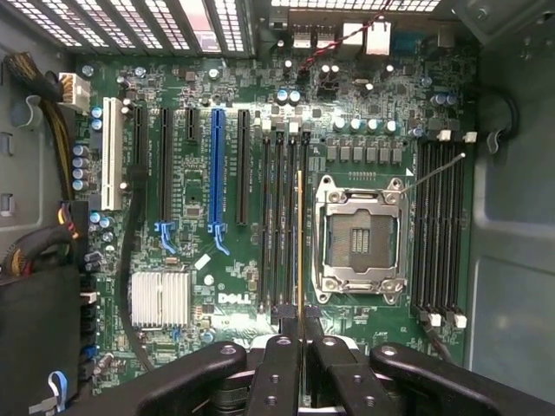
If the wrist camera were aimed at the empty processor socket at (361, 239), which way should it pan to aim at the silver heatsink at (160, 299), left or right? left
Nudge the silver heatsink at (160, 299) a little leftward in the picture: are the empty processor socket at (361, 239) and the silver heatsink at (160, 299) then closer together or further apart? further apart
